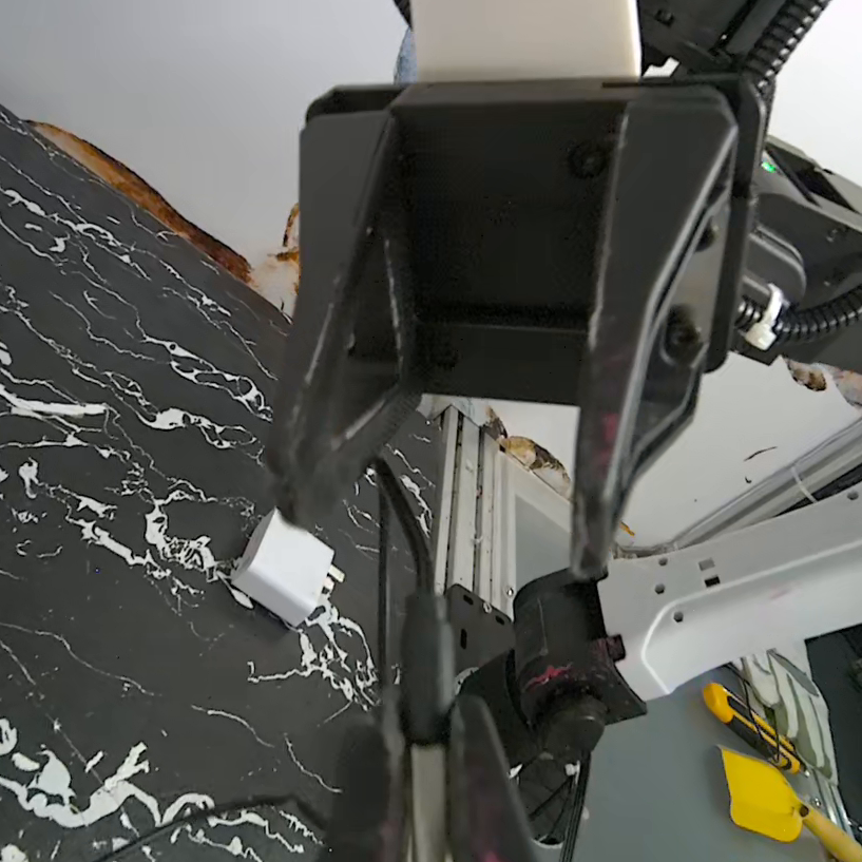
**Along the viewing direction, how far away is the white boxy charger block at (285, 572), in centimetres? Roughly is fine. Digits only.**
45

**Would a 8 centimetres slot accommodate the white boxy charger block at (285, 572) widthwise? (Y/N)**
Y

